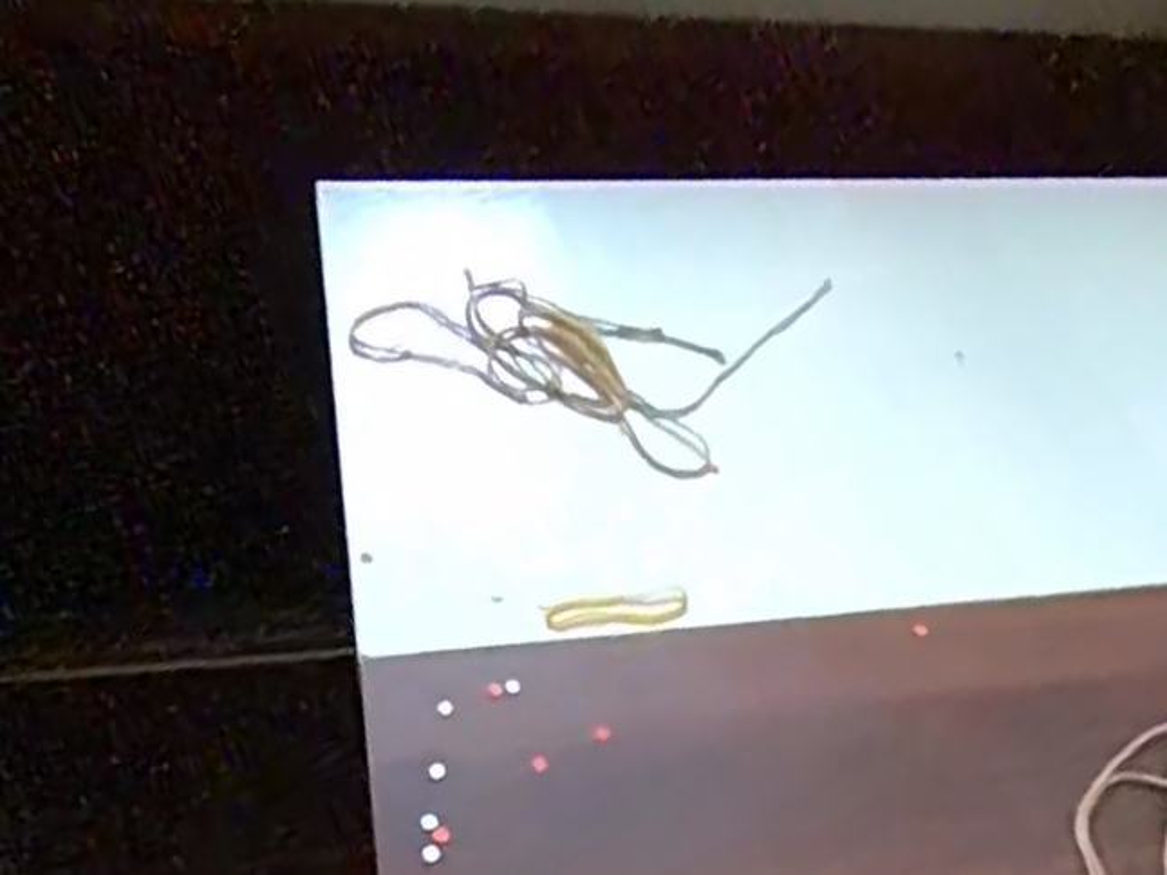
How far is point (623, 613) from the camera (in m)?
0.45
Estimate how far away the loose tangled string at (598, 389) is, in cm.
56.4
